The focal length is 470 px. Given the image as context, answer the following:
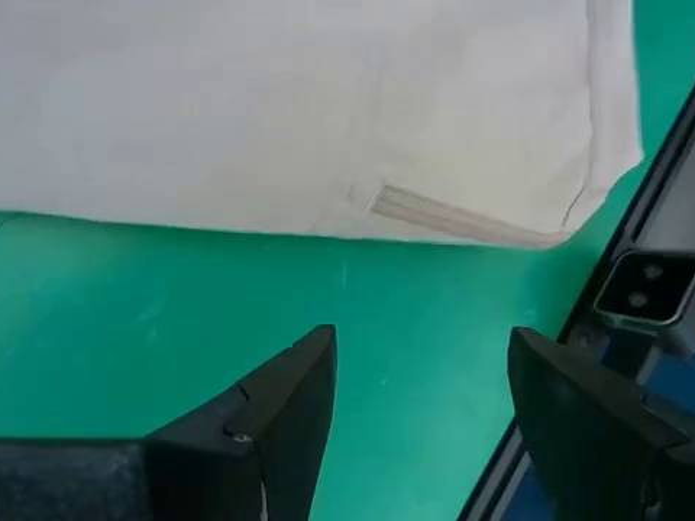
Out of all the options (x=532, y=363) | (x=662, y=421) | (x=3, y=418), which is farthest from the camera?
(x=3, y=418)

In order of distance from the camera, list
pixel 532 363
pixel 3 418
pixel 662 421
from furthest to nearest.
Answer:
pixel 3 418 → pixel 532 363 → pixel 662 421

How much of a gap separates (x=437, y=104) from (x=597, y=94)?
65 millimetres

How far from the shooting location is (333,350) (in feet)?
0.317

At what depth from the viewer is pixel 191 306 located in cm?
17.8

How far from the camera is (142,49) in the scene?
168mm

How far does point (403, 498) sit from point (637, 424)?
0.580 ft

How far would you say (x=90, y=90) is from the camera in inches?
6.38

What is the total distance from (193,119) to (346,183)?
0.059m

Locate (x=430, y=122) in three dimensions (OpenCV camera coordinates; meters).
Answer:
(0.031, -0.052, 0.174)

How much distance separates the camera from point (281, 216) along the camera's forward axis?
17.2 centimetres

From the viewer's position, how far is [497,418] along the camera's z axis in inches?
9.21

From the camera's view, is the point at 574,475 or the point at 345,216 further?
the point at 345,216

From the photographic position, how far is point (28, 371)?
0.517 ft

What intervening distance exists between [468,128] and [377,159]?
3.7 cm

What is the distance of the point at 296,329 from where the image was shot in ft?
0.634

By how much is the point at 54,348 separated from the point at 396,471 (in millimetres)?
146

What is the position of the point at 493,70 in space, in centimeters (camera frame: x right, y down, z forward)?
(5.6, -7.4, 17.9)

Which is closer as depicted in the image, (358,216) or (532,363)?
(532,363)

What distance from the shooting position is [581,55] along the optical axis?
18.2cm

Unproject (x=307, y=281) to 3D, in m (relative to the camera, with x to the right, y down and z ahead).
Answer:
(-0.016, 0.009, 0.196)

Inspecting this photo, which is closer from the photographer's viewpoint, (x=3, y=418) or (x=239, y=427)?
(x=239, y=427)

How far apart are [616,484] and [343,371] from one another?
0.479 ft
